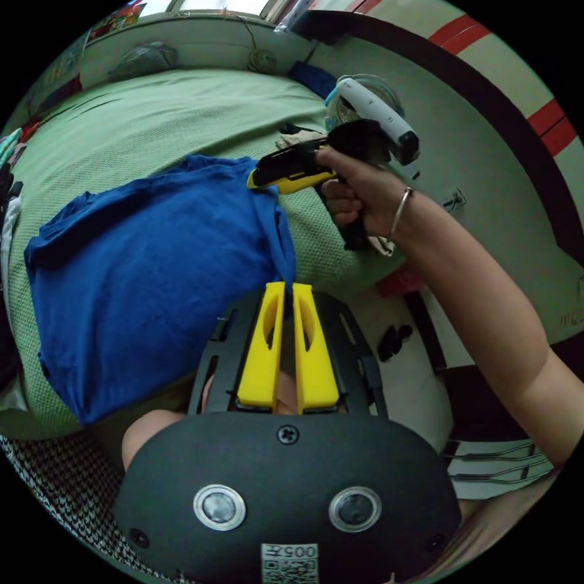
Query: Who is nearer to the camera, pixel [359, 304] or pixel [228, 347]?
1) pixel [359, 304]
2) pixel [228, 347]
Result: 2
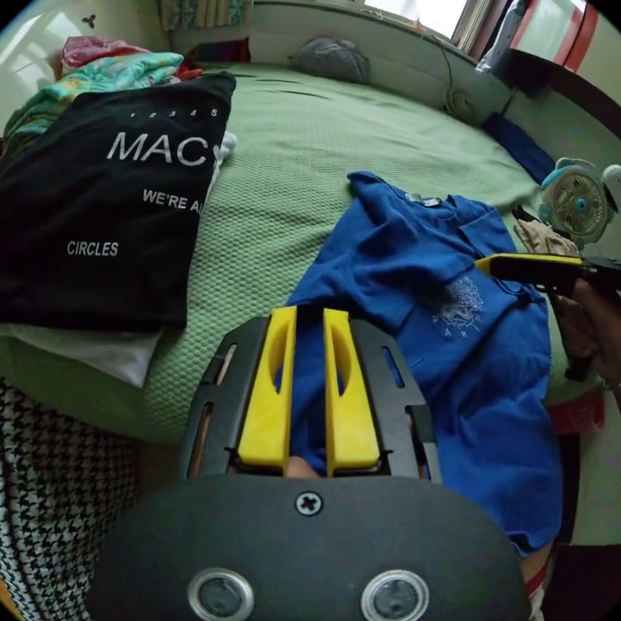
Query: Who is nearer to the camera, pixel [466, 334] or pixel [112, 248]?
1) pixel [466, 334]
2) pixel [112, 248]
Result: 2
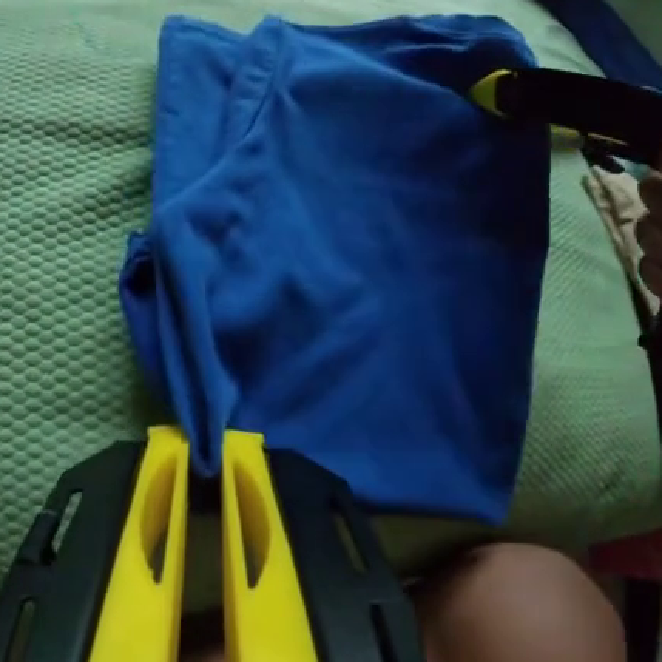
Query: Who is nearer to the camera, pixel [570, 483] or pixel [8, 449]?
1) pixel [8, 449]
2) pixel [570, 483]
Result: 1
